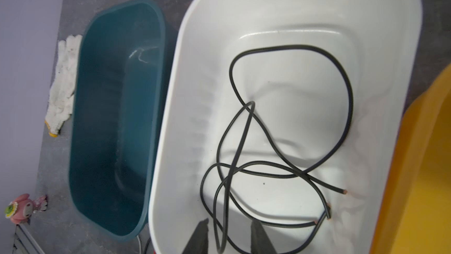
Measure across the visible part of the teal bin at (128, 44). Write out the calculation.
Physical size ≈ 24.5 cm
Edges: (99, 226), (135, 0)
Apparent size = √((135 - 99)² + (226 - 0)²) = 229 px
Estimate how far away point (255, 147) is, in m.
0.187
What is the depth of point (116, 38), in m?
0.253
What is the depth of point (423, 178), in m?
0.128
